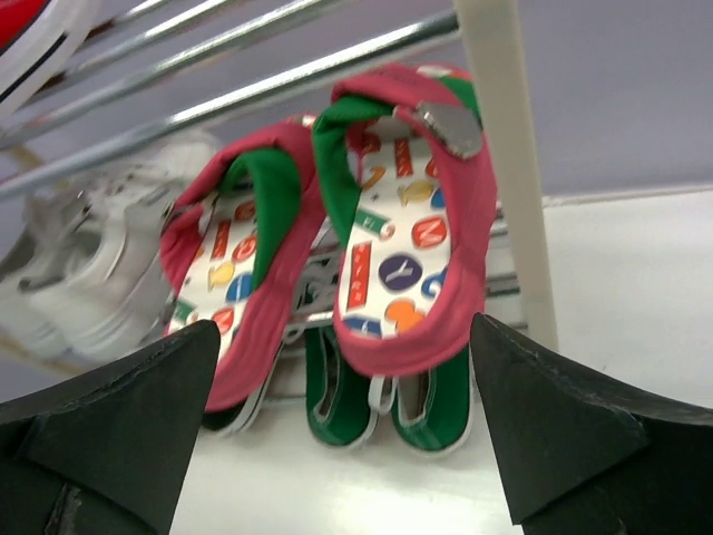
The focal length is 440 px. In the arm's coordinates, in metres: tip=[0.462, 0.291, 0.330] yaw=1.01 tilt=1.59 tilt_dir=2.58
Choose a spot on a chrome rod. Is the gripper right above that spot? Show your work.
Chrome rod: at (285, 19)
Going straight down, the gripper lands at: (499, 515)
Gap right in the picture: about -0.003 m
Gap up in the picture: about 0.127 m
Picture right, in the arm's axes = (cos(yaw), sin(yaw)) = (cos(1.01), sin(1.01)) = (0.532, 0.847)
Picture up, in the arm's axes = (-sin(yaw), cos(yaw)) = (-0.847, 0.532)
Move = gap right * picture right + gap up * picture up = -0.003 * (0.532, 0.847) + 0.127 * (-0.847, 0.532) = (-0.109, 0.065) m
New position = tip + move = (0.462, 0.291) + (-0.109, 0.065) = (0.353, 0.356) m
Length of the move = sqrt((-0.109)^2 + 0.065^2) = 0.127 m
Lined up (within 0.02 m)? 0.127 >= 0.02, so no
